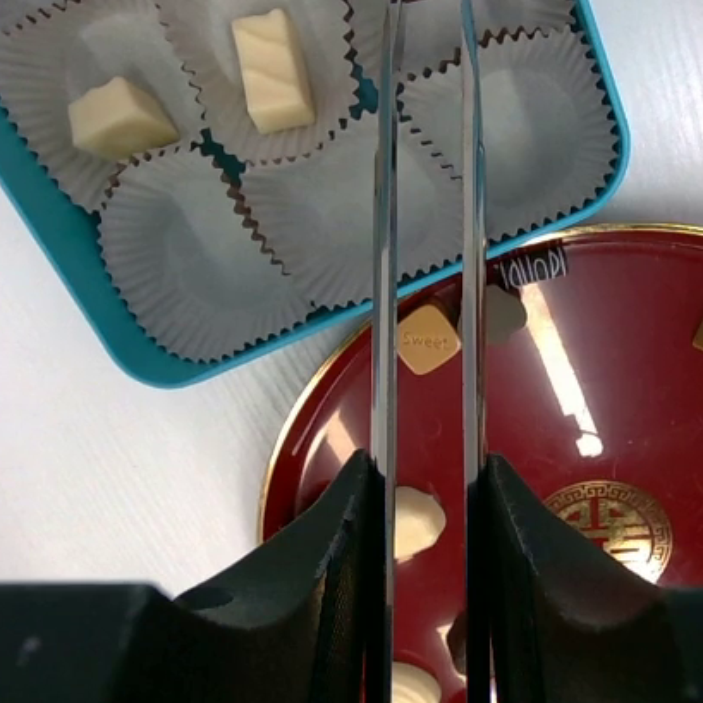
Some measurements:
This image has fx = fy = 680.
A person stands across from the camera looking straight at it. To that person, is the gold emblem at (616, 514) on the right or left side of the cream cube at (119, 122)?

left

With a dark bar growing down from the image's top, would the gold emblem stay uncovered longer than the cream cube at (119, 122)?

yes

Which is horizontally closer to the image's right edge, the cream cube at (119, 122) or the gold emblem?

the gold emblem

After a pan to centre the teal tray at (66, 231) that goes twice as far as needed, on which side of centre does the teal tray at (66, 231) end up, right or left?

right

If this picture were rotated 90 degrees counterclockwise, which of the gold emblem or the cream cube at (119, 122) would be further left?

the cream cube

